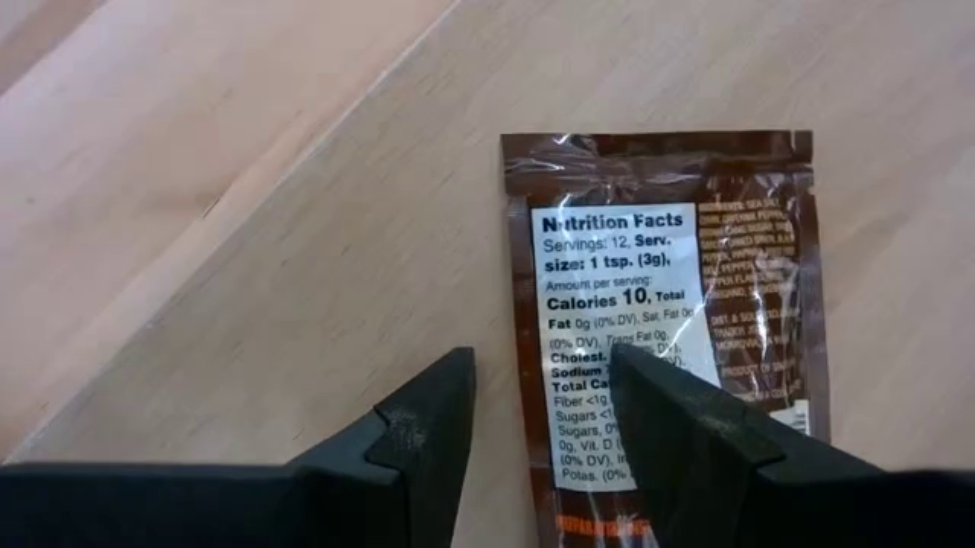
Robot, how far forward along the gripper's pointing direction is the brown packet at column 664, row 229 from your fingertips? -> 0.3 inches
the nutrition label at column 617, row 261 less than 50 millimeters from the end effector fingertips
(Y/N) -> Y
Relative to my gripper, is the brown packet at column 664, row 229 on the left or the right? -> right
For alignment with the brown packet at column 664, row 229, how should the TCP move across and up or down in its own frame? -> right by 1.1 inches, up by 1.1 inches
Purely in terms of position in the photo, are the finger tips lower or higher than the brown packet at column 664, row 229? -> lower
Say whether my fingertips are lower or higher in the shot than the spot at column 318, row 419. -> higher
